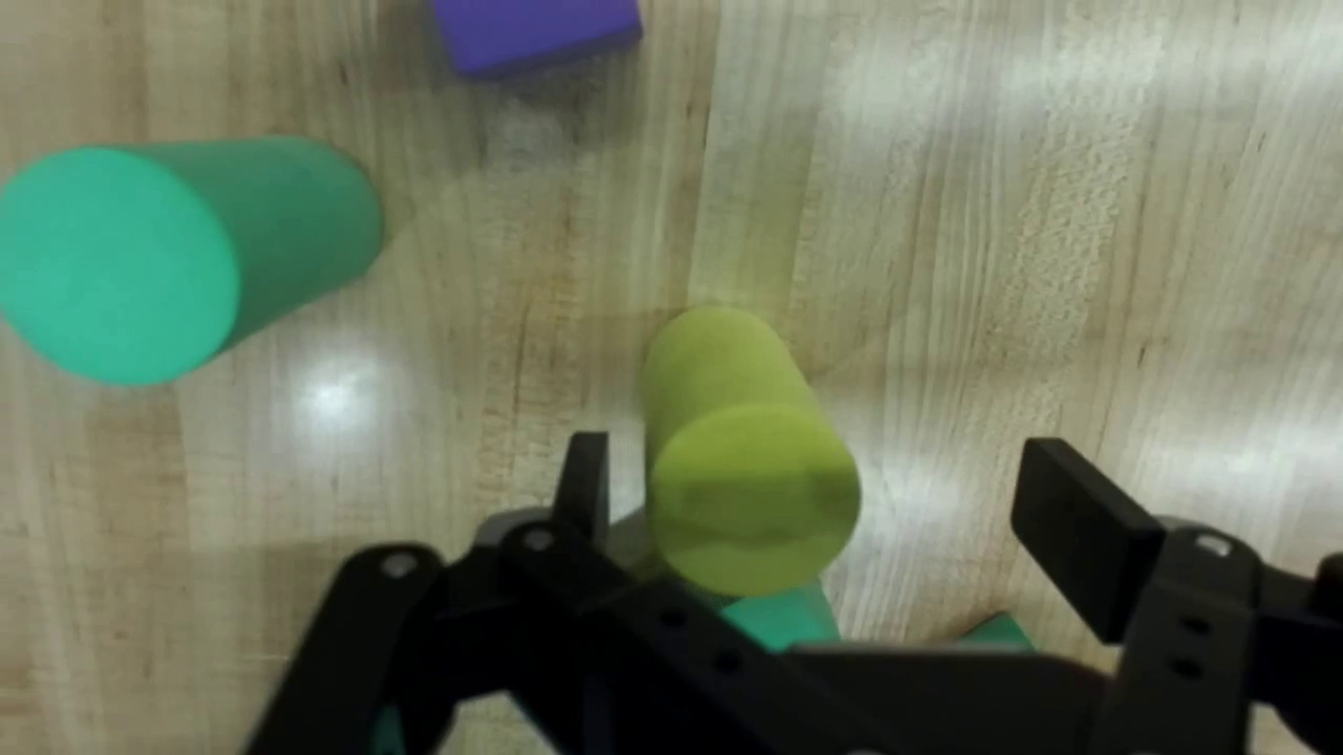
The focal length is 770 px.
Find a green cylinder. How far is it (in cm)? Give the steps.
Pixel: (114, 262)
Edge pixels: (185, 141), (197, 368)
Apparent size = sqrt((197 - 185)^2 + (368 - 141)^2) = 227 px
Real size ≈ 3.8 cm
Depth = focal length * real size / apparent size = 770 * 3.8 / 227 = 12.9 cm
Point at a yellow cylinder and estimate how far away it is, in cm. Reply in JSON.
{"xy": [749, 493], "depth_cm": 13.3}
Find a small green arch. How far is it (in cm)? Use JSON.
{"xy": [787, 617], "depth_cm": 19.0}
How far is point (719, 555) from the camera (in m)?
0.136
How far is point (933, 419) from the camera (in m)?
0.213
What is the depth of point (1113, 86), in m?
0.187
